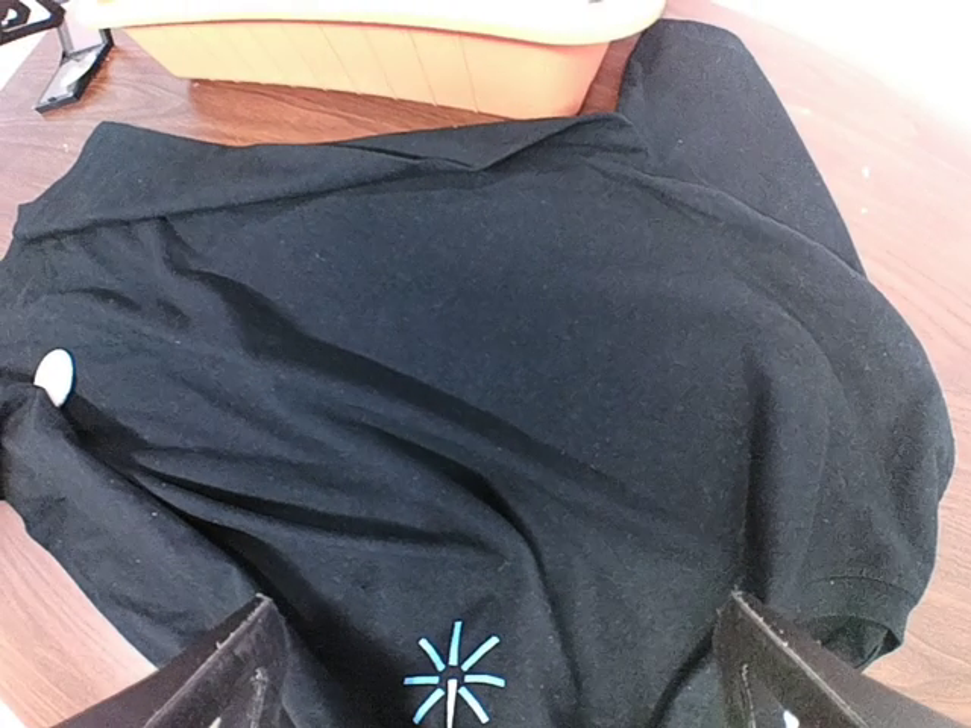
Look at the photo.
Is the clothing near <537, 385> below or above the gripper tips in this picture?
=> Above
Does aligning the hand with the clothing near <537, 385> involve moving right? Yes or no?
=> Yes
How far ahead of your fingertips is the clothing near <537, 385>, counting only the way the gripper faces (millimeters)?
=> 148
